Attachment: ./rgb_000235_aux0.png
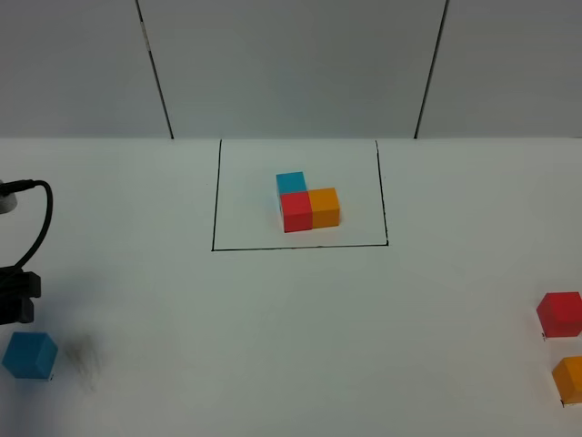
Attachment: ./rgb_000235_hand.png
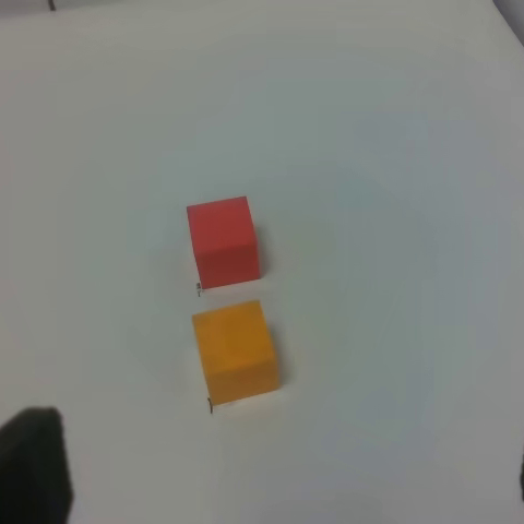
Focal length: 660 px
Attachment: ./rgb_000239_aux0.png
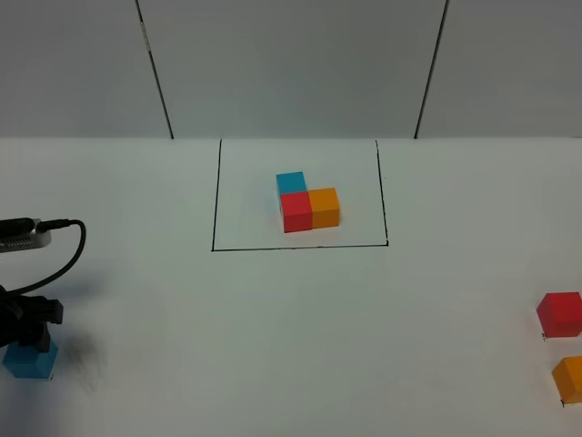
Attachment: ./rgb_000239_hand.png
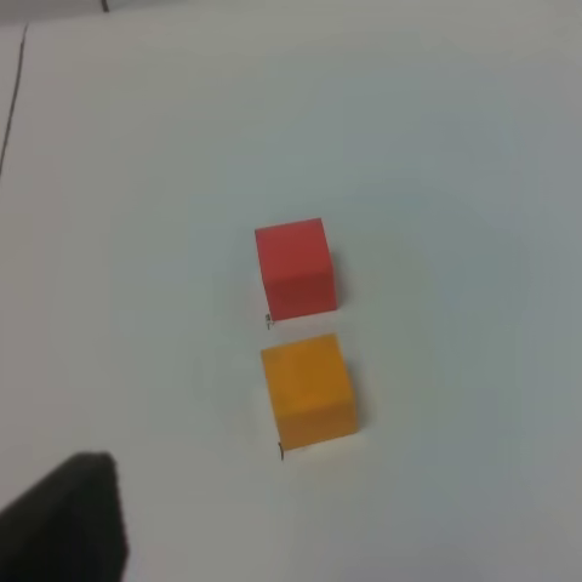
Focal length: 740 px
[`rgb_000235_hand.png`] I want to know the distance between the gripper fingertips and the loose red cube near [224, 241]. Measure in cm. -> 30.1 cm
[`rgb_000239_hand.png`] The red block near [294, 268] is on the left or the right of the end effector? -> left
